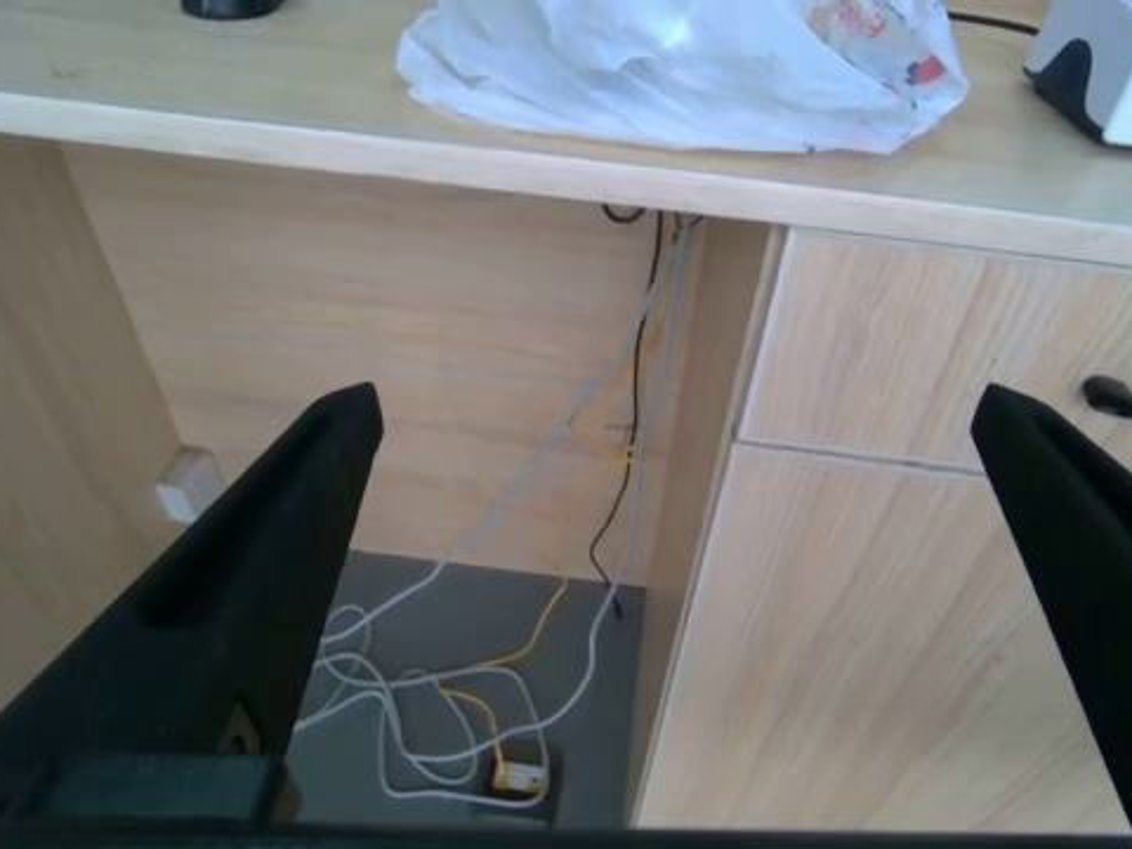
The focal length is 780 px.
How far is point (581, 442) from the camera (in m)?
1.079
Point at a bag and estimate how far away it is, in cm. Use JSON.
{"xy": [734, 74], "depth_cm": 28.4}
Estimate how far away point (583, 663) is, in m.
1.169
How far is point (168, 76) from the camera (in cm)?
34.4
